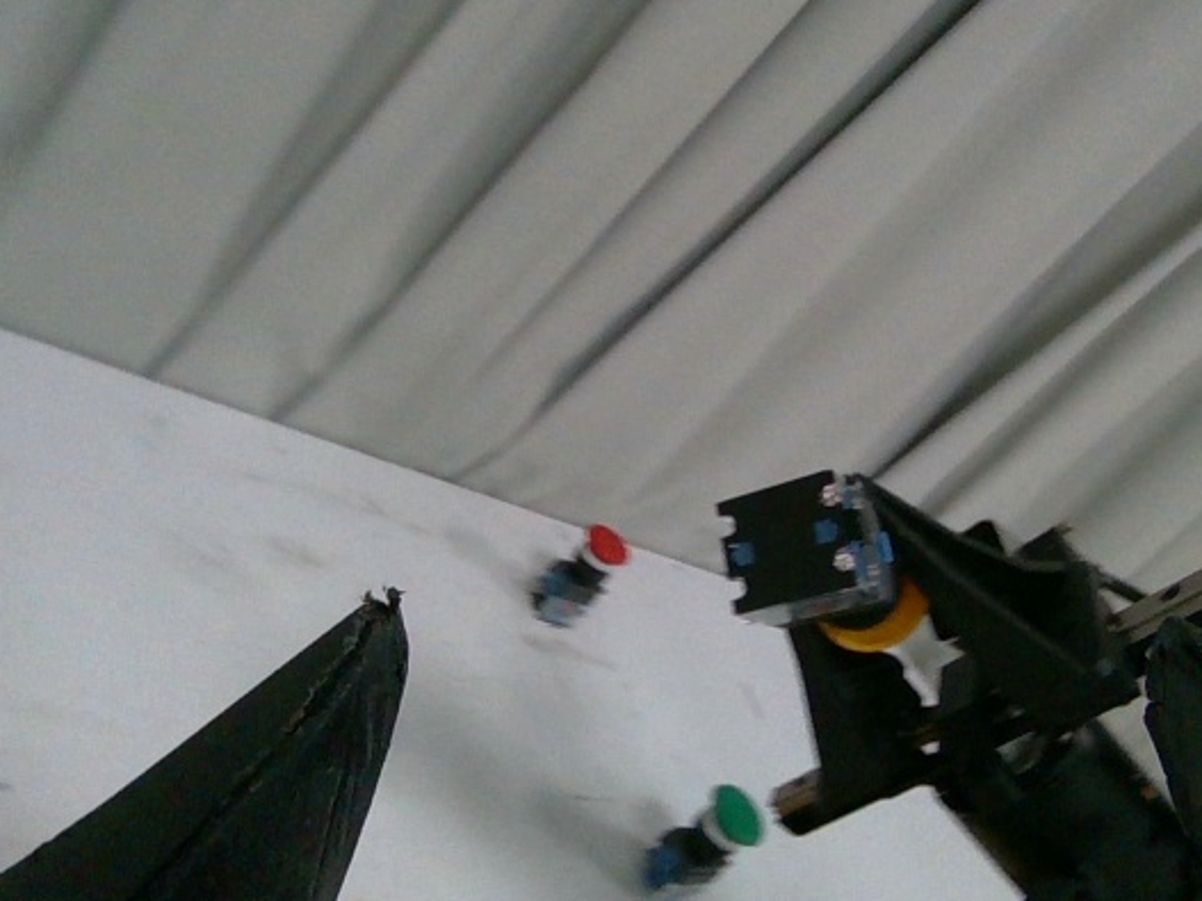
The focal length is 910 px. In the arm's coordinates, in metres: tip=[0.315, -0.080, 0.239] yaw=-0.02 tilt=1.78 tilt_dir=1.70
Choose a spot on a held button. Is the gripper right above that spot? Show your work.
Held button: at (870, 635)
Where the gripper would land: below the image
Gap right in the image: about 0.098 m
Gap up in the image: about 0.162 m
Image right, in the arm's axes = (cos(yaw), sin(yaw)) = (cos(-0.02), sin(-0.02)) = (1.000, -0.020)
Image up, in the arm's axes = (-sin(yaw), cos(yaw)) = (0.020, 1.000)
Move = gap right * image right + gap up * image up = 0.098 * (1.000, -0.020) + 0.162 * (0.020, 1.000) = (0.101, 0.160) m
Goal = tip + move = (0.315, -0.080) + (0.101, 0.160) = (0.416, 0.080) m
Length of the move = sqrt(0.101^2 + 0.160^2) = 0.189 m
Lined up (within 0.02 m)? 0.189 >= 0.02, so no
